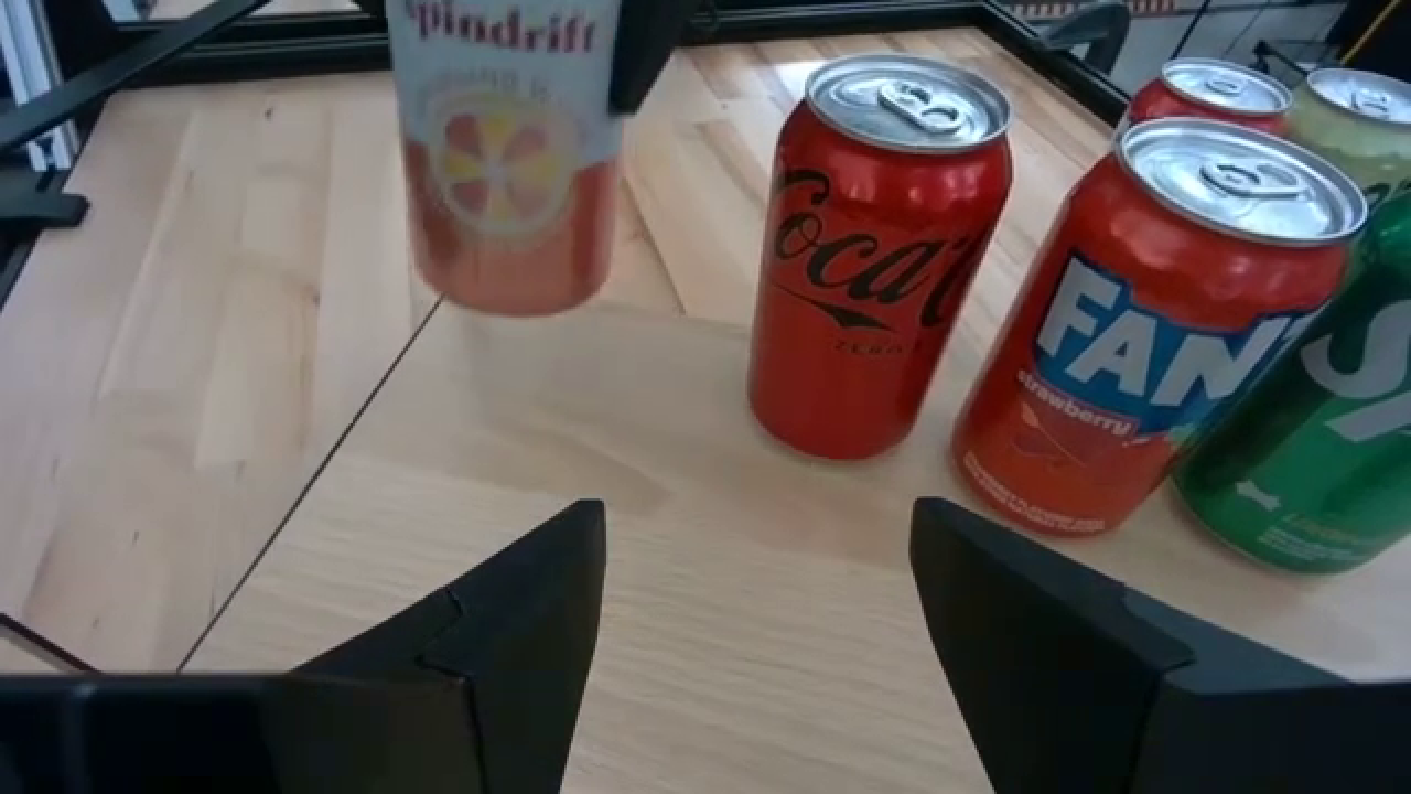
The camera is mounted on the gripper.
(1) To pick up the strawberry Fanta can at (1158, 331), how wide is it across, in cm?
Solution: 6.5 cm
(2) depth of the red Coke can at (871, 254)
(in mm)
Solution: 190 mm
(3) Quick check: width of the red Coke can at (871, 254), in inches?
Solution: 2.4 in
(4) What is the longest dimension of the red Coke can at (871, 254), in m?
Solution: 0.128 m
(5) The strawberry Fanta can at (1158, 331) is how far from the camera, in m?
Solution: 0.173 m
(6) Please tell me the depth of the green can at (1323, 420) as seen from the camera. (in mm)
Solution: 198 mm
